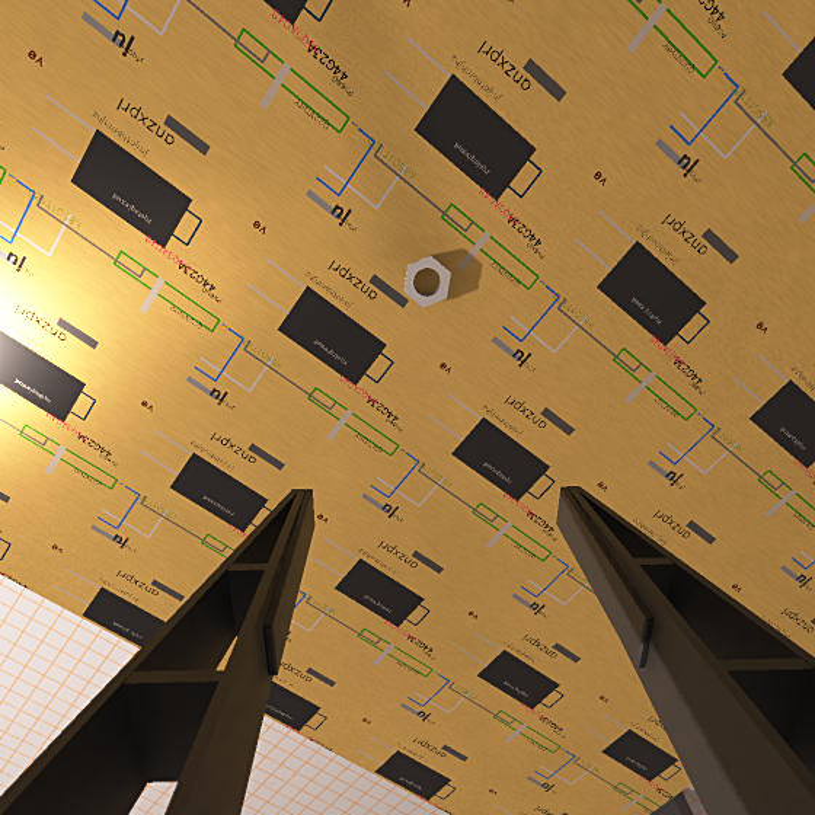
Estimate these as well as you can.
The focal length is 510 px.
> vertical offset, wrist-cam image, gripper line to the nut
up: 1 centimeter
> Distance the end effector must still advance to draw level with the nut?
28 centimeters
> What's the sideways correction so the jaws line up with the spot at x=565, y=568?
right: 15 centimeters
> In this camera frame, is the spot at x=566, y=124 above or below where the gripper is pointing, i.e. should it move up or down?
up
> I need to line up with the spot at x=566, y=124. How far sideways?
right: 11 centimeters
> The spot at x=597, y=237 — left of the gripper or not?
no
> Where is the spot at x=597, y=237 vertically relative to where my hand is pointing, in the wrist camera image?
up: 5 centimeters
